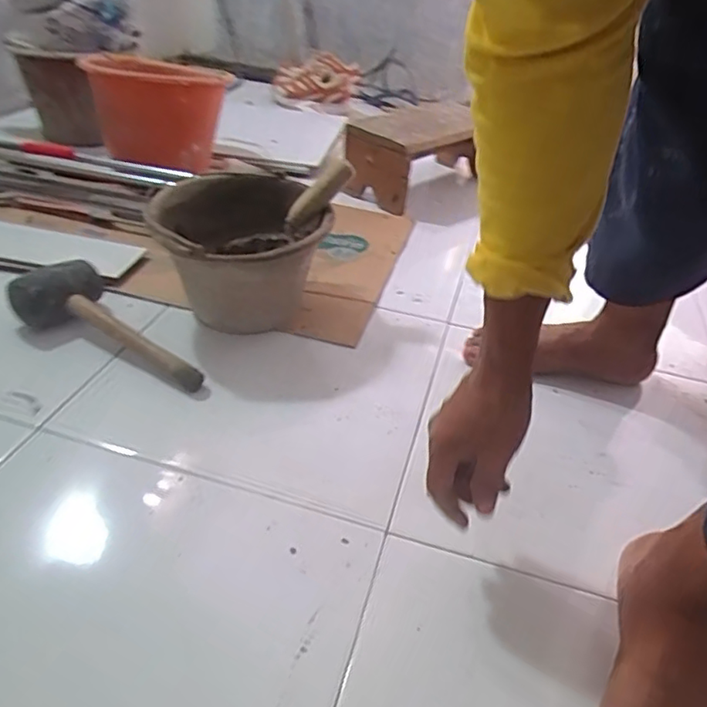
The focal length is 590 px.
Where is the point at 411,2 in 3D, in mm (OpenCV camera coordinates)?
(190, -1144, 1927)

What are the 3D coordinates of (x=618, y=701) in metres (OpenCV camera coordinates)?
(0.201, 0.264, 0.447)

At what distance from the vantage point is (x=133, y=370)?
2.427 feet

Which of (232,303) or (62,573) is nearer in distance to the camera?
(62,573)

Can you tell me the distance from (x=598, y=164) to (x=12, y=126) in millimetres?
1476

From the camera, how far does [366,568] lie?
0.55 meters

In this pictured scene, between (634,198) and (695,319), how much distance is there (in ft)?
1.61

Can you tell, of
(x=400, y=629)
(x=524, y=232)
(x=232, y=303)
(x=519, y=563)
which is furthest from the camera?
(x=232, y=303)

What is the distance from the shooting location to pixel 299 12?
80.33 inches

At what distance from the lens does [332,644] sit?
1.614 ft

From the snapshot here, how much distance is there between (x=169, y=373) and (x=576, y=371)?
0.54m

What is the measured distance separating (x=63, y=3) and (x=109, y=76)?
29.9 cm

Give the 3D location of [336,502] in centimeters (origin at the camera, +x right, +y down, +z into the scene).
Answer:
(-1.8, 15.7, 62.4)

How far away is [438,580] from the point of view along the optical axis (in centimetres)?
54.7

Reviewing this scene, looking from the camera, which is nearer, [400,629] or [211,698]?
[211,698]

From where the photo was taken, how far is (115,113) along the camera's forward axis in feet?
3.52

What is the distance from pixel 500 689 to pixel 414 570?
119 millimetres

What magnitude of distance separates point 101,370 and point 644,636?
25.21 inches

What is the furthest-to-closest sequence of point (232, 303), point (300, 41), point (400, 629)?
1. point (300, 41)
2. point (232, 303)
3. point (400, 629)

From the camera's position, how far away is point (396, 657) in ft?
1.61

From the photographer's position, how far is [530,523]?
2.001 feet

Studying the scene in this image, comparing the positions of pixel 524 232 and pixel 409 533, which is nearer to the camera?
pixel 524 232

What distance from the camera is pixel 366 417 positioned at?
71.9cm
